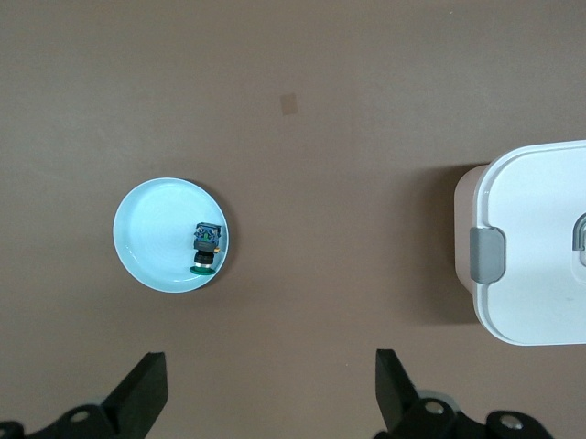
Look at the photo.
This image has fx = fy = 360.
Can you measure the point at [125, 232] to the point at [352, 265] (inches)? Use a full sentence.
The distance of the point at [125, 232] from the point at [352, 265] is about 14.7 inches.
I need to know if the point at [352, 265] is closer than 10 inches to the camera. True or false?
False.
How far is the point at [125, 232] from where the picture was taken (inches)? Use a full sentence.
The point at [125, 232] has a depth from the camera of 22.8 inches.
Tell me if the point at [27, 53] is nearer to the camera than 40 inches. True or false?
True.
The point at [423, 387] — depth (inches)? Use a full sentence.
The range from the camera to the point at [423, 387] is 23.5 inches.
